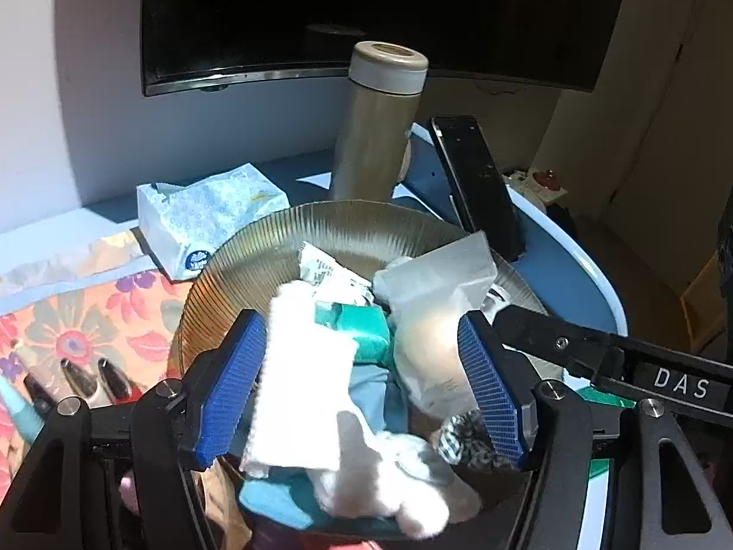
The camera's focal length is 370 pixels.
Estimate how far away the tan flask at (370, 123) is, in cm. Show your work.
Physical span ≈ 6.3 cm
Edges: (343, 118), (410, 130)
Apparent span = √((410 - 343)² + (130 - 118)²) = 68 px
Depth = focal length × physical span / apparent span = 370 × 6.3 / 68 = 34.3 cm
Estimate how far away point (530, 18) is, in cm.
46.1
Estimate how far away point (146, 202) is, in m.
0.285
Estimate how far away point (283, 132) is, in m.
0.465
